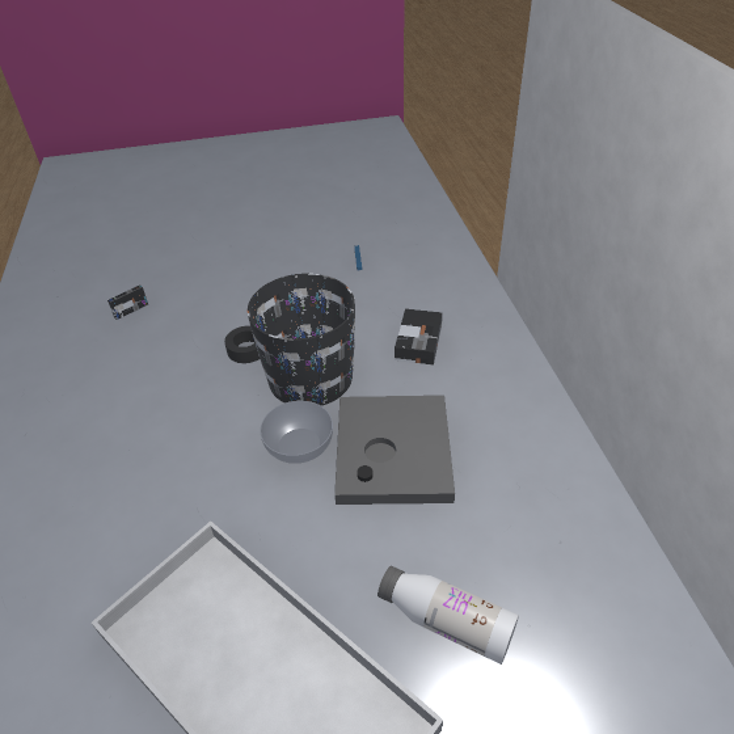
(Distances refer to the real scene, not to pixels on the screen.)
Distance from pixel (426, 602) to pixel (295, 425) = 27 cm
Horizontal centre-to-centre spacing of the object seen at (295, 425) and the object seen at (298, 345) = 11 cm
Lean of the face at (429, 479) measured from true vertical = 90°
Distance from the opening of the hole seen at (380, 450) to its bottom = 1 cm
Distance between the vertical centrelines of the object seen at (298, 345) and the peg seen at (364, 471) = 18 cm
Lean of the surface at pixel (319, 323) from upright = 5°
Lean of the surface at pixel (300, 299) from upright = 4°
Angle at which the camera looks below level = 43°
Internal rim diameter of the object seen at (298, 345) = 12 cm
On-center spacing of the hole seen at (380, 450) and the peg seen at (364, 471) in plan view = 4 cm
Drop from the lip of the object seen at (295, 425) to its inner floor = 3 cm
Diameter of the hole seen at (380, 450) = 4 cm
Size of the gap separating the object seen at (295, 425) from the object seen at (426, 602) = 15 cm
